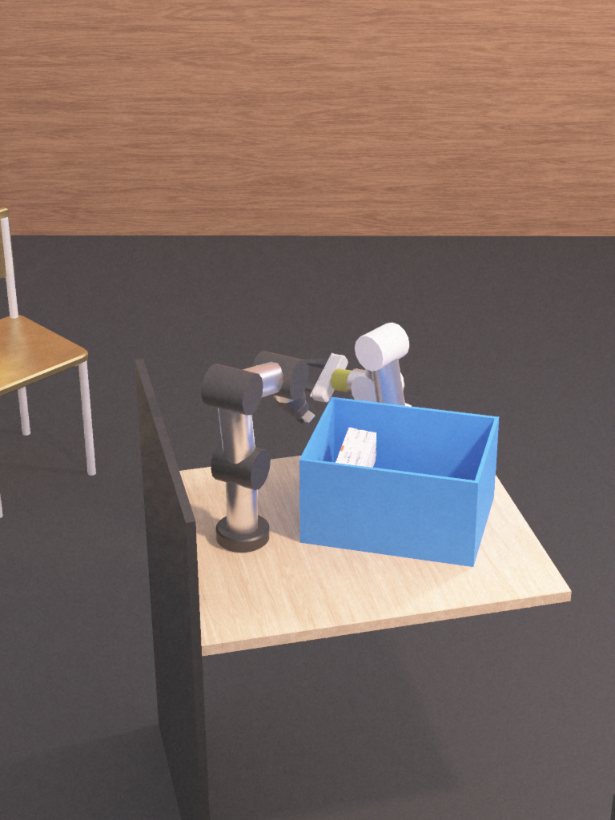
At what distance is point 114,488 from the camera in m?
5.35

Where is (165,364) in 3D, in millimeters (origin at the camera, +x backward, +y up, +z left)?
(-6133, 173, 545)

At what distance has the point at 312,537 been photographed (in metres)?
3.64

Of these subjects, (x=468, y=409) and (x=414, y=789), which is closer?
(x=414, y=789)

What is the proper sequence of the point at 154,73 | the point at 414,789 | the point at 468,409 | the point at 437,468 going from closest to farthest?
the point at 437,468 → the point at 414,789 → the point at 468,409 → the point at 154,73

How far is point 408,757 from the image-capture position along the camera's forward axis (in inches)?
164.77

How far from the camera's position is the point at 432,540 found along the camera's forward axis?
3.56m

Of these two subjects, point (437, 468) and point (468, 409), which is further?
point (468, 409)

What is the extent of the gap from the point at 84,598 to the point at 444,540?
1.62 m

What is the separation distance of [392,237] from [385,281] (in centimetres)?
47.7

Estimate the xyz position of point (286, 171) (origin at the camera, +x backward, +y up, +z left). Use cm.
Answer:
(-707.9, 105.4, 9.4)

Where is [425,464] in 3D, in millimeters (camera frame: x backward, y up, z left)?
(-3811, -129, -281)

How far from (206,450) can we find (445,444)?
192.3cm

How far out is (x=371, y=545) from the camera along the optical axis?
3.61 meters

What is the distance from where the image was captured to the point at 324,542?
3634 mm

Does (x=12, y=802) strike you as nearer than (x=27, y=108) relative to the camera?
Yes

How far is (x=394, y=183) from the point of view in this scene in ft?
23.29

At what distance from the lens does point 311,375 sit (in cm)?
605.2

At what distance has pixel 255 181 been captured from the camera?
7103 mm

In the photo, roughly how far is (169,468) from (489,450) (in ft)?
2.45

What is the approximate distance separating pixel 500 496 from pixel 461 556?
0.31 meters

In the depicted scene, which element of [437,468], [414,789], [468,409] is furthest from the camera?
[468,409]

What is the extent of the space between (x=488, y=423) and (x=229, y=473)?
24.71 inches
